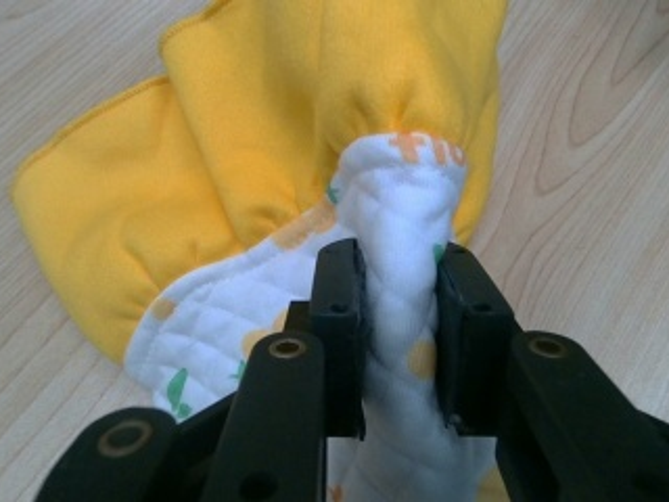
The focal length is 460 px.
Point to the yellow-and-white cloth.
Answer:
(264, 157)

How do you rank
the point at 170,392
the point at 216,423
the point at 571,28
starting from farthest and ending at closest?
the point at 571,28 > the point at 170,392 > the point at 216,423

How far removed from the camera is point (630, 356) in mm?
168

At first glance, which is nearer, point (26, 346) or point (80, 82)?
point (26, 346)

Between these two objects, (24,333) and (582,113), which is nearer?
(24,333)

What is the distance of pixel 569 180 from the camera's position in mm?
186

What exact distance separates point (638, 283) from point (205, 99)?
0.176m

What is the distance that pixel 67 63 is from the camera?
0.190m

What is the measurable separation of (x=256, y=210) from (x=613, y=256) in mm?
142

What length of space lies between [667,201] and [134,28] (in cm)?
23.7

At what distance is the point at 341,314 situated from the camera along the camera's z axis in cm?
7.5

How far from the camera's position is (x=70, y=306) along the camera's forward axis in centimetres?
15.0

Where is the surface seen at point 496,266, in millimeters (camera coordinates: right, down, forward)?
(63, 6, 175)

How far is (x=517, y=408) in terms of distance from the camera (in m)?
0.070

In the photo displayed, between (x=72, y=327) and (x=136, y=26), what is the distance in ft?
0.422

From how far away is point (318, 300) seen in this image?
80 millimetres

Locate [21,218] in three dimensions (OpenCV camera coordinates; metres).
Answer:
(-0.111, -0.012, 0.162)

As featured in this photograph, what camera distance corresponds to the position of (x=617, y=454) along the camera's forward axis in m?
0.050
